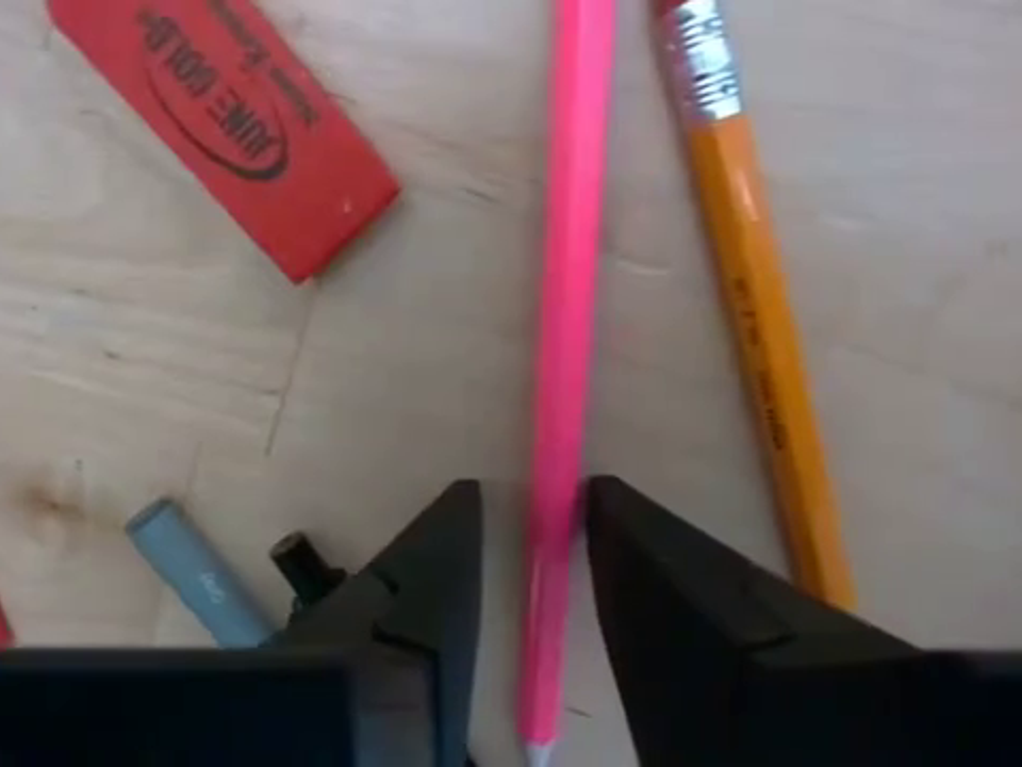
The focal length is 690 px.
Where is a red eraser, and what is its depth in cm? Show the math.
Pixel: (224, 128)
Edges: (170, 148), (285, 43)
Size in the image = sqrt((285 - 170)**2 + (148 - 43)**2) = 156 px
True size ~ 1.9 cm
Depth = focal length * true size / size in the image = 690 * 1.9 / 156 = 8.4 cm
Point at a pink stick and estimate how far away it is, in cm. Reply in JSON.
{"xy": [563, 365], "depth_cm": 9.4}
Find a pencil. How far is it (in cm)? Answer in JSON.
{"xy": [750, 320], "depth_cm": 9.1}
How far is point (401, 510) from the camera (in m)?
0.104
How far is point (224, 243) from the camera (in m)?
0.093
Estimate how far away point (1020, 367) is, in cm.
9.6
